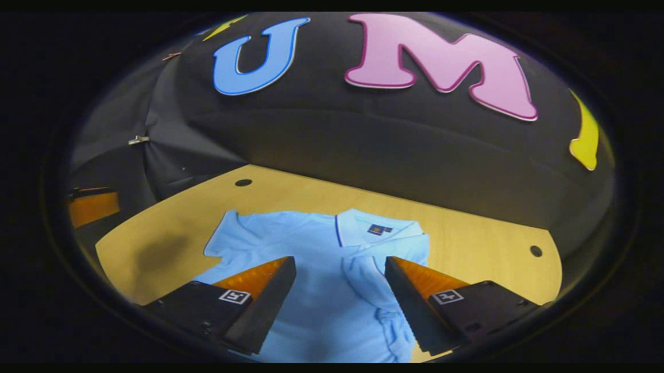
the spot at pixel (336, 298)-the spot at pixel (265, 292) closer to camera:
The spot at pixel (265, 292).
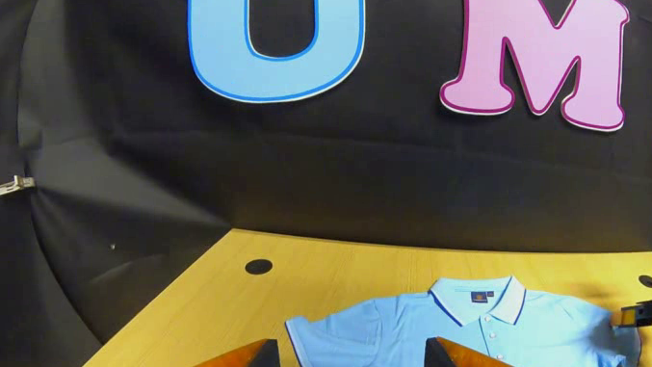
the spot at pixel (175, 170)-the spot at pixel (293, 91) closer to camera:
The spot at pixel (293, 91).
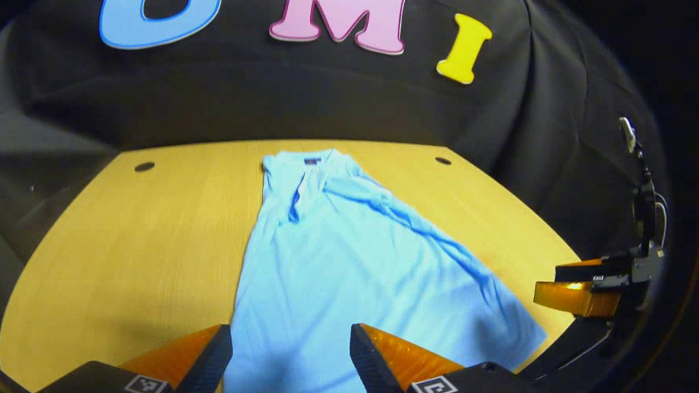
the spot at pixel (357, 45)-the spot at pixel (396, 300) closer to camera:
The spot at pixel (396, 300).
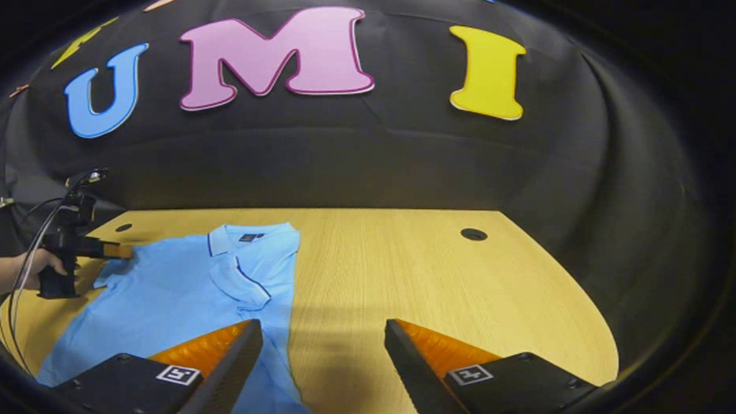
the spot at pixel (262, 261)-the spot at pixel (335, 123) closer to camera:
The spot at pixel (262, 261).
